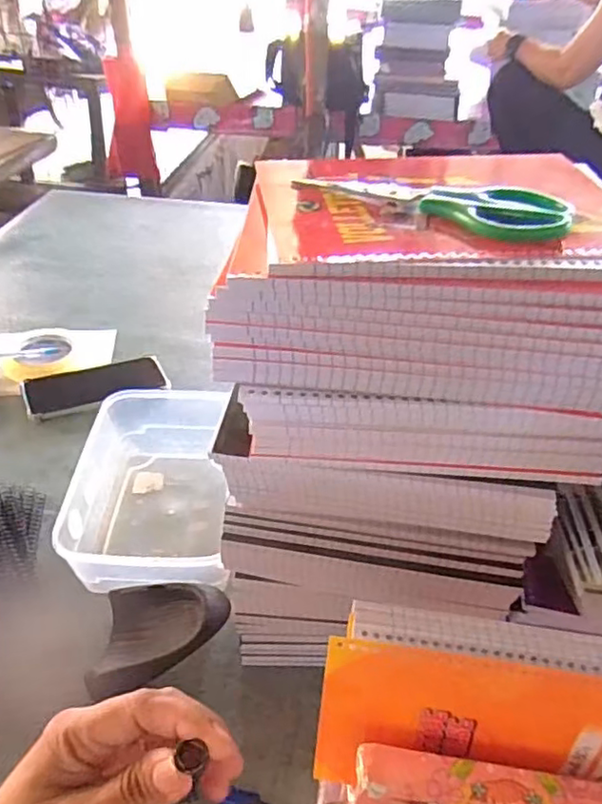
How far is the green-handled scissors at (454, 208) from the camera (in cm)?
33.7
